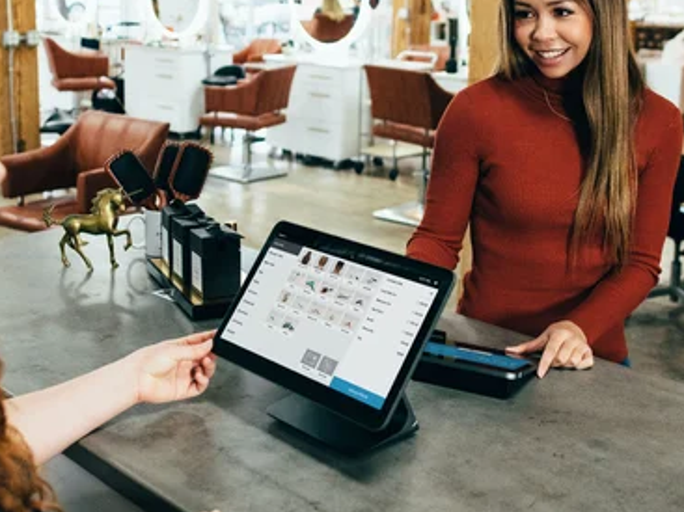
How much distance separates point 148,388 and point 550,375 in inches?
27.4

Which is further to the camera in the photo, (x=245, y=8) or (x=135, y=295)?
(x=245, y=8)

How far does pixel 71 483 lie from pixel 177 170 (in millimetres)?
1021

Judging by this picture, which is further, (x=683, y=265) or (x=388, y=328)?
(x=683, y=265)

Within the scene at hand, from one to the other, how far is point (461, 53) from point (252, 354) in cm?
759

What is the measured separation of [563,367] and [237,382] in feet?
1.86

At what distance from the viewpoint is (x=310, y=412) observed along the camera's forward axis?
1.62 metres

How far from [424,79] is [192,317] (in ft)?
17.5

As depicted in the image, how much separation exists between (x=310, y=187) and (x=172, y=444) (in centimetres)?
686

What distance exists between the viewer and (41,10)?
43.7 ft

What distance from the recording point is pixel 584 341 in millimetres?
1884

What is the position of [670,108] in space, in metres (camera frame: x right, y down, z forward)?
(0.66, -0.30, 2.20)

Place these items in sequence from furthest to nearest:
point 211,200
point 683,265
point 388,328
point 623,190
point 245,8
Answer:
point 245,8 → point 211,200 → point 683,265 → point 623,190 → point 388,328

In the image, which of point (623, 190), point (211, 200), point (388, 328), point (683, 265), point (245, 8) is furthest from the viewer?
point (245, 8)

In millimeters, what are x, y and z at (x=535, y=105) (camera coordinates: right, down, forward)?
(384, -301, 2154)

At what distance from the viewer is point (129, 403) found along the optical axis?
1.57 m

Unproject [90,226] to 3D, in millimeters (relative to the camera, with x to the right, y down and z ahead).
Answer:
(-584, -69, 2470)

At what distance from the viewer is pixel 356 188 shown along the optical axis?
8.33 metres

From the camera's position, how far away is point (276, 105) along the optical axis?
856cm

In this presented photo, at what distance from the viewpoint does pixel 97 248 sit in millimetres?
2724

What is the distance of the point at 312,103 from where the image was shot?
922 centimetres

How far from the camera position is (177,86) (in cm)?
982

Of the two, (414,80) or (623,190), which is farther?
(414,80)
